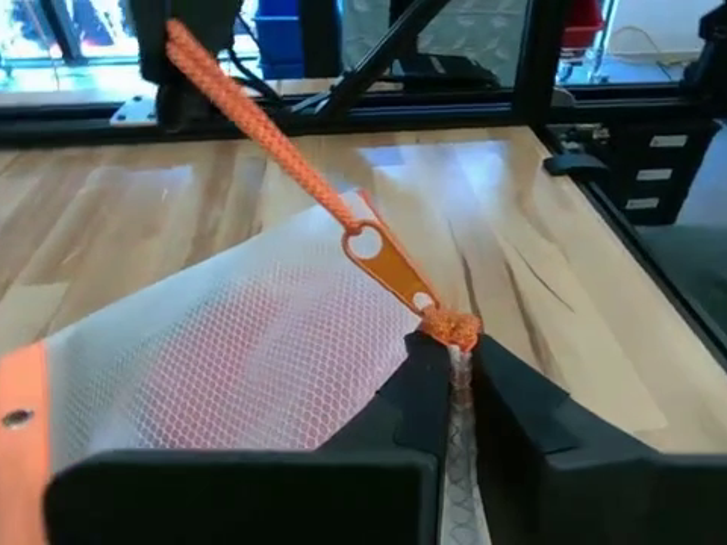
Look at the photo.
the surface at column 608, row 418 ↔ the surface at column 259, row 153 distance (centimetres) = 40.4
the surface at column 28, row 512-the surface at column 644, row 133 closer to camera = surface at column 28, row 512
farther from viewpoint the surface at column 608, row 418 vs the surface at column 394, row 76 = surface at column 394, row 76
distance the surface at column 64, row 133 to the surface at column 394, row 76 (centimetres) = 36.0
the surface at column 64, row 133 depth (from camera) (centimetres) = 53.3
